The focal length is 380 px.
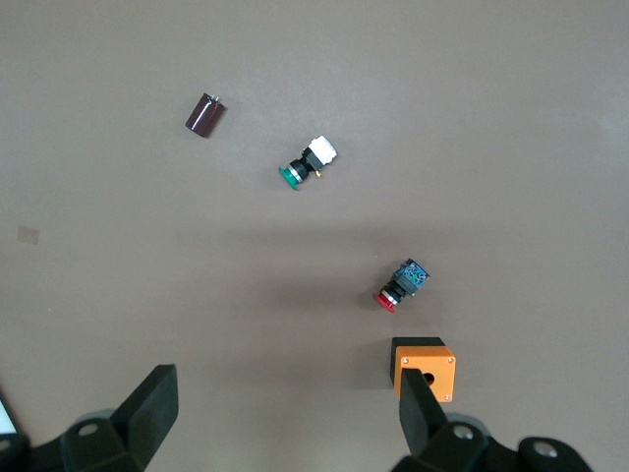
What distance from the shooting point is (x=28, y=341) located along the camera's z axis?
1.915 feet

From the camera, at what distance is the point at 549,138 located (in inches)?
21.06

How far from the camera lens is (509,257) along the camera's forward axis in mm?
567

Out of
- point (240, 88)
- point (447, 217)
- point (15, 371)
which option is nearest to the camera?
point (240, 88)

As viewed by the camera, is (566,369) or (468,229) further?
(566,369)

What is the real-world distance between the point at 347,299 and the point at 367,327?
0.056m

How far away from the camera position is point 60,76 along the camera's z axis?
0.512m

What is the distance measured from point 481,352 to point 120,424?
591 mm

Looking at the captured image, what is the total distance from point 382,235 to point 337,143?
14.8 centimetres

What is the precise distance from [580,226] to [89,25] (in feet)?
2.442

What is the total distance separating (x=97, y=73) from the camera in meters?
0.512

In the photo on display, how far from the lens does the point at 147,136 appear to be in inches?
20.78

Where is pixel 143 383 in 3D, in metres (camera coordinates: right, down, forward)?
(-0.061, 0.051, 0.132)

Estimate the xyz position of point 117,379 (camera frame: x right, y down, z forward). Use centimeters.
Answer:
(-31.6, 22.4, 59.8)

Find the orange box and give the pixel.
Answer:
[425,366]

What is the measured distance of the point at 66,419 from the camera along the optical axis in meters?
0.610

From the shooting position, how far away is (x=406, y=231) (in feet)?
1.829

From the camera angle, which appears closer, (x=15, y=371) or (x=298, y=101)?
(x=298, y=101)
